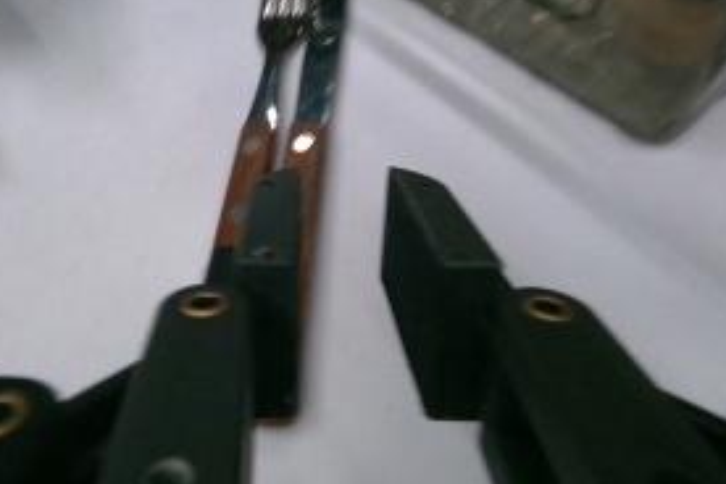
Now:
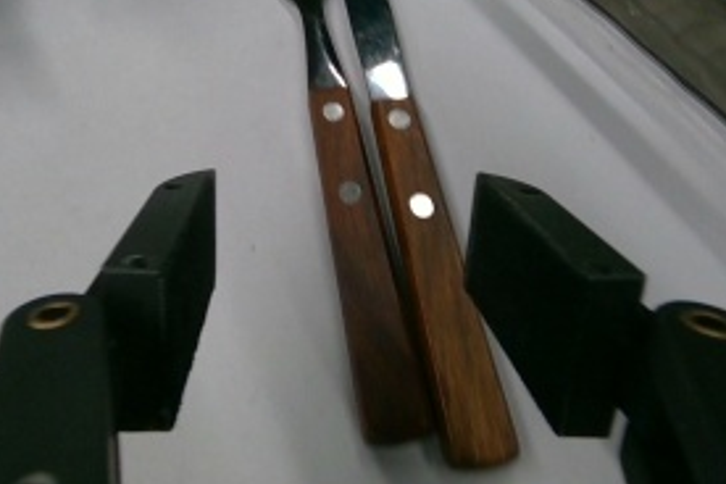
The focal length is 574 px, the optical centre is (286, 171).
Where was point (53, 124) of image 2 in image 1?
[18, 201]
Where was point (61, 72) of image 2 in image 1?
[20, 156]
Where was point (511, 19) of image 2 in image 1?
[395, 48]
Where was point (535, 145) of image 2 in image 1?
[428, 145]
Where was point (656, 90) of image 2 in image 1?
[518, 84]
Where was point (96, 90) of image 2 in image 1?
[52, 166]
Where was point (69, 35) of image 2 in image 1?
[23, 124]
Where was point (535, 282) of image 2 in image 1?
on the gripper
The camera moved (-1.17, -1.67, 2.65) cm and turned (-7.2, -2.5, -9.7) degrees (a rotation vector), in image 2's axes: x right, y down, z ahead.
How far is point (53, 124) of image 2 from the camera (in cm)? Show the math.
In image 1: (18, 201)
Lens distortion: small
Without the rotation = (18, 201) rotated by (7.2, 2.5, 9.7) degrees = (51, 86)
Disparity in y = 86 − 124 = -38 px
Pixels from centre = 86 − 171 = -85 px
Depth = (focal length × move down − pixels from centre × move ahead) ÷ disparity = (574 × (-1.67) − (-85) × 2.65) ÷ (-38) = (-958.58 − (-225.25)) ÷ (-38) = -733.33 ÷ (-38) = 19.3 cm
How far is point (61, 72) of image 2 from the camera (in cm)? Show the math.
In image 1: (20, 156)
Lens distortion: small
Without the rotation = (20, 156) rotated by (7.2, 2.5, 9.7) degrees = (58, 42)
Disparity in y = 42 − 72 = -30 px
Pixels from centre = 42 − 171 = -129 px
Depth = (focal length × move down − pixels from centre × move ahead) ÷ disparity = (574 × (-1.67) − (-129) × 2.65) ÷ (-30) = (-958.58 − (-341.85)) ÷ (-30) = -616.73 ÷ (-30) = 20.6 cm
